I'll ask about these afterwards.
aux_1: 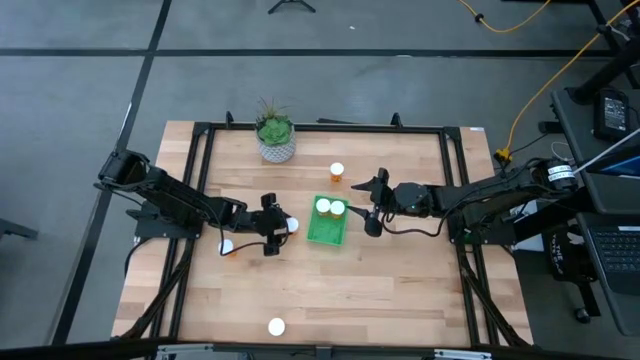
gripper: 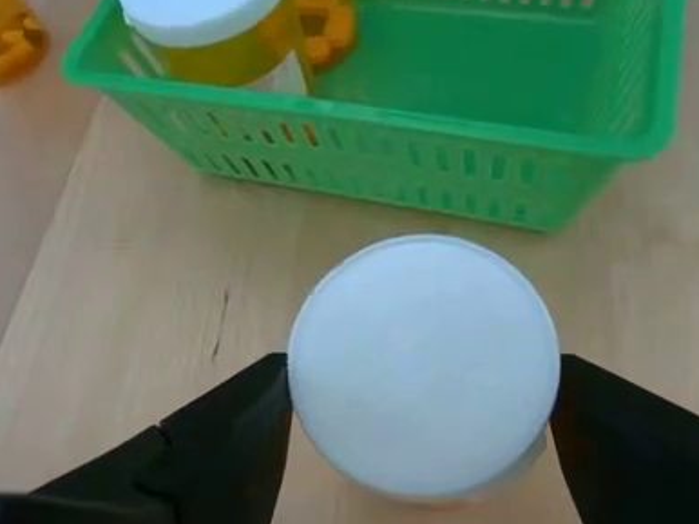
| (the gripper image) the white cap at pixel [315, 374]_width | 1.7 inches |
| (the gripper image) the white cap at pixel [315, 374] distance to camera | 3.9 inches |
